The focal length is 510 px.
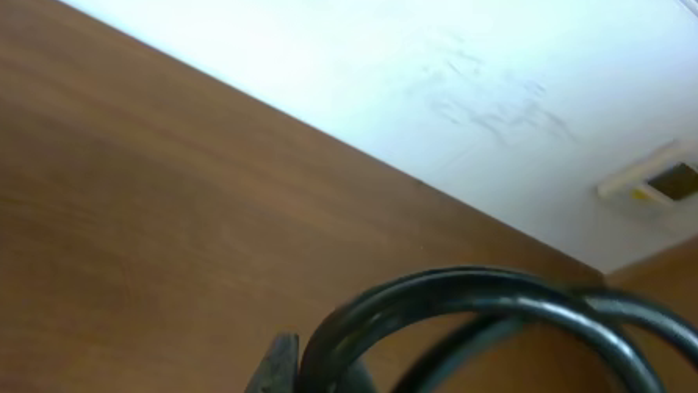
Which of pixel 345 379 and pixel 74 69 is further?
pixel 74 69

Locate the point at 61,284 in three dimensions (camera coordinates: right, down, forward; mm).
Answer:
(-225, 69, 387)

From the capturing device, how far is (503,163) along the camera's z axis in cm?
71.4

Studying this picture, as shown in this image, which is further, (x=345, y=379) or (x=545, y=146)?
(x=545, y=146)

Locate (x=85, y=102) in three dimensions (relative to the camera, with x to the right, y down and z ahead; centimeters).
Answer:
(-25.7, -9.1, 47.8)

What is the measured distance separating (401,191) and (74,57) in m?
0.431

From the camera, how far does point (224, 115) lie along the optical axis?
580 mm

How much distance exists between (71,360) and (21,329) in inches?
1.65

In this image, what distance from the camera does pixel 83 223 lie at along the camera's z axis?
16.57 inches

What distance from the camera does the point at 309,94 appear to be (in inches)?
24.40

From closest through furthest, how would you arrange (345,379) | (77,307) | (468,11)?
(345,379), (77,307), (468,11)

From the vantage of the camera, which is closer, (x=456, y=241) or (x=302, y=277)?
(x=302, y=277)

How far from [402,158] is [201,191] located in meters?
0.304

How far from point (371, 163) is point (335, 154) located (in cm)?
6.1

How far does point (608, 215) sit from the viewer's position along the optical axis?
80.4 cm

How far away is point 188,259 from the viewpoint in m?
0.463

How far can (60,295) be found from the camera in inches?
15.06

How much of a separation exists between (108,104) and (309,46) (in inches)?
8.70

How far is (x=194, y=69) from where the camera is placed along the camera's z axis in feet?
1.923

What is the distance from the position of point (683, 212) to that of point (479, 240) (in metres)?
0.310

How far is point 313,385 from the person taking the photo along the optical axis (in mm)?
75

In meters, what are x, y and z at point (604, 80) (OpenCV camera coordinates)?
(0.295, -0.134, 0.595)

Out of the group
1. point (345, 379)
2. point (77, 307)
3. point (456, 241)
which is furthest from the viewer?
point (456, 241)
